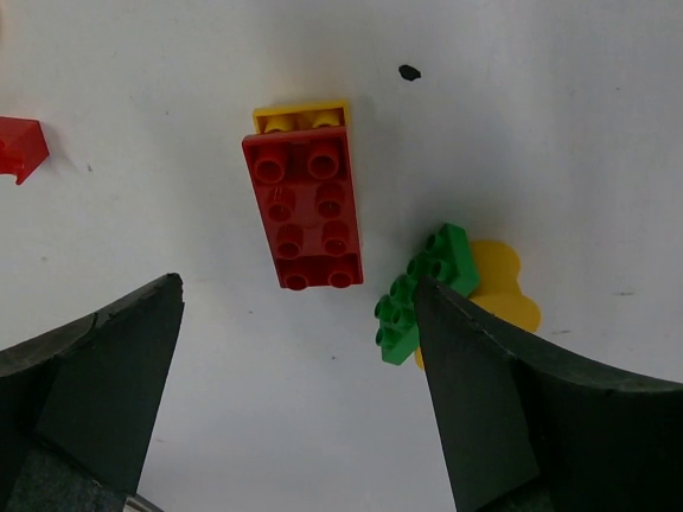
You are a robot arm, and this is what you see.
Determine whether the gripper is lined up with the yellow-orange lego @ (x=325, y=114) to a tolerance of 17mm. nope
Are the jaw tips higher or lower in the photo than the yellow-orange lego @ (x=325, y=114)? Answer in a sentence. The jaw tips are lower in the photo.
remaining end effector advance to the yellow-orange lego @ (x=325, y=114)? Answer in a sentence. Depth-wise, along the approach, the yellow-orange lego @ (x=325, y=114) lies in front of the fingers by 4.2cm.
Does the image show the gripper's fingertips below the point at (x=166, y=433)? Nope.
